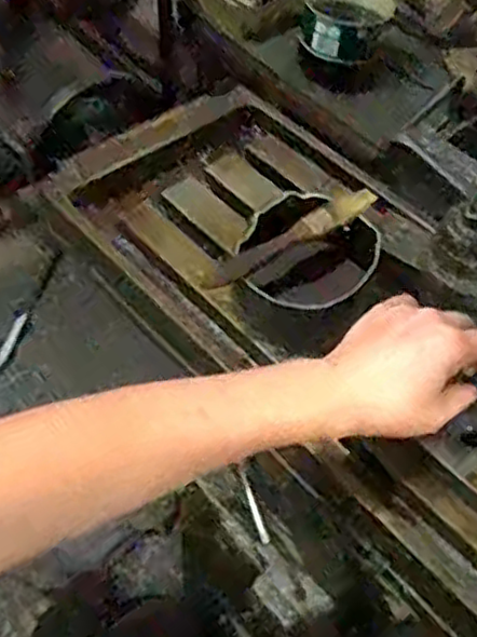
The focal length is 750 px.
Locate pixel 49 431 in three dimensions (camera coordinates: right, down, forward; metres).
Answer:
(-0.084, 0.050, 0.352)

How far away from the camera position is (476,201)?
0.507m

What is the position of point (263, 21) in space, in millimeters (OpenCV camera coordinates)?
(52, -622, 1525)

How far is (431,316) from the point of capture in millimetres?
451

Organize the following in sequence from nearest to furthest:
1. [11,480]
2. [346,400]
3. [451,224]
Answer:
[11,480], [346,400], [451,224]

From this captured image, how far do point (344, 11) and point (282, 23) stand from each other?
0.481 feet

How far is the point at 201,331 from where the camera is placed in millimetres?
636

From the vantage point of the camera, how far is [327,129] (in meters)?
1.507

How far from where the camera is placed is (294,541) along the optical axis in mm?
624

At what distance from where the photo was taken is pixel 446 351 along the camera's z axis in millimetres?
437

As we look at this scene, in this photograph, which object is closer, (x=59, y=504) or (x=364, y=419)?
(x=59, y=504)

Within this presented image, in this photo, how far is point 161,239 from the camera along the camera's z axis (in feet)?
2.239

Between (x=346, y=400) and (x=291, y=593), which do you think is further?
(x=291, y=593)

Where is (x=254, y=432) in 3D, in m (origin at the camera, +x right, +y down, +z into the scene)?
(0.008, 0.057, 0.393)

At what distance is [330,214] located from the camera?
556 millimetres

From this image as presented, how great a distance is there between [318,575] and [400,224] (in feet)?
0.944

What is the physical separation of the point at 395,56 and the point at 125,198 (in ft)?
3.200

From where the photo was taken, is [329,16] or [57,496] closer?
[57,496]

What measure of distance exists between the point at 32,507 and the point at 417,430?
8.91 inches

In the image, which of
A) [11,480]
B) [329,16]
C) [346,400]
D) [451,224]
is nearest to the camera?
[11,480]

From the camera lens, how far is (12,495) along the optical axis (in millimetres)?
332

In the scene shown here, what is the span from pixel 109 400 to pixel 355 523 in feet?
1.023

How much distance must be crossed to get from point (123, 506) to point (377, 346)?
0.551 ft
